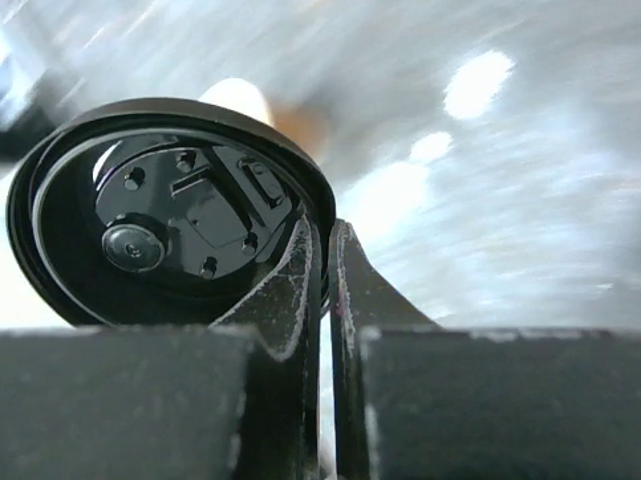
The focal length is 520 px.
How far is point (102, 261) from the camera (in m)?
0.159
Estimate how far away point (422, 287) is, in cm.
40.6
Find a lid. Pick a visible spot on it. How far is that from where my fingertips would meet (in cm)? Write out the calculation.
Where the fingertips would meet: pixel (328, 236), depth ≈ 14.9 cm
Lid: pixel (155, 208), depth ≈ 15.3 cm
Forward = object depth - fingertip depth = 15.3 - 14.9 = 0.4 cm
Right of the fingertips ≈ -5.1 cm
Down from the fingertips ≈ -0.8 cm
Straight-line distance = √(forward² + right² + down²) = √(0.4² + (-5.1)² + (-0.8)²) = 5.2 cm
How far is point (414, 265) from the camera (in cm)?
41.0
